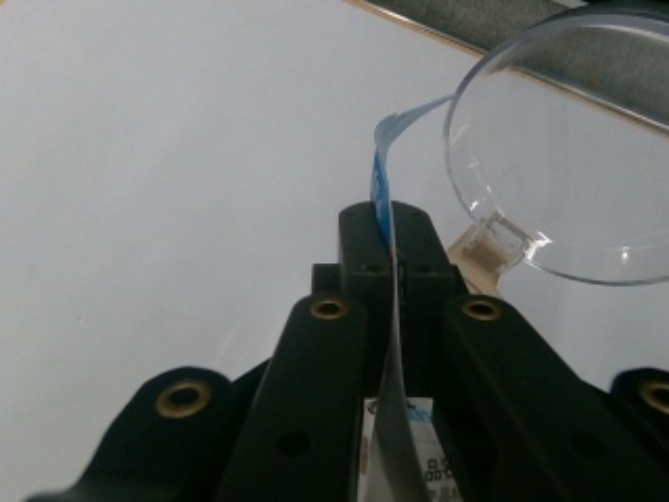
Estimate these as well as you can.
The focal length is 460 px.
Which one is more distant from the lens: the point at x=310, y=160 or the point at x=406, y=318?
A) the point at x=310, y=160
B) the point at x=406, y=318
A
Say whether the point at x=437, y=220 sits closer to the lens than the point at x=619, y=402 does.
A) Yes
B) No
B
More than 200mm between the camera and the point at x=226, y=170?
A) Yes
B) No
A
